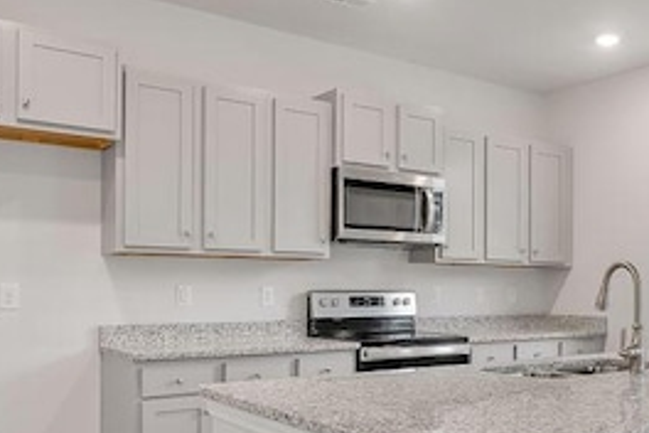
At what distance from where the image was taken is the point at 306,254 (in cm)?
428

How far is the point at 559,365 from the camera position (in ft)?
8.57

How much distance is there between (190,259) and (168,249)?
1.21 feet

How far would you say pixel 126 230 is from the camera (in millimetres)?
3844

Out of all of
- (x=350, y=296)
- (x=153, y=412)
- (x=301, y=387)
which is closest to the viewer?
(x=301, y=387)

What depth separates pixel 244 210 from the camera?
162 inches

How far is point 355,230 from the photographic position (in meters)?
4.39

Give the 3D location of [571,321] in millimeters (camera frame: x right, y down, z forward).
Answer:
(1801, 754, 5361)

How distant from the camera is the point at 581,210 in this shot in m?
5.36

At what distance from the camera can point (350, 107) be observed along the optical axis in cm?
445

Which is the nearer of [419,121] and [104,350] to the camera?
[104,350]

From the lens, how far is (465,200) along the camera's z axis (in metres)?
4.93

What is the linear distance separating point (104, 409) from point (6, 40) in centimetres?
170

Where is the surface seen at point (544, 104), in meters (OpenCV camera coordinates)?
(1.69, -0.86, 5.82)

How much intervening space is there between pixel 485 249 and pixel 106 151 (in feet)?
7.67

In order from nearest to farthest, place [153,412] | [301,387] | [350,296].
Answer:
[301,387] < [153,412] < [350,296]

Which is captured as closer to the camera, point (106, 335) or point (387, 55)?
point (106, 335)

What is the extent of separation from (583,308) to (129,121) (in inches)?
130

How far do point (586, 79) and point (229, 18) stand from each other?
8.12 ft

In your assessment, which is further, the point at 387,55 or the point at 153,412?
the point at 387,55

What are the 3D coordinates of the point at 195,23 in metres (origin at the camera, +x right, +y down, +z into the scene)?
(-0.64, -1.00, 4.45)

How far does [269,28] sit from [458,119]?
4.84 feet

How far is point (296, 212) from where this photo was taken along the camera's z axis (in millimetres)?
4252
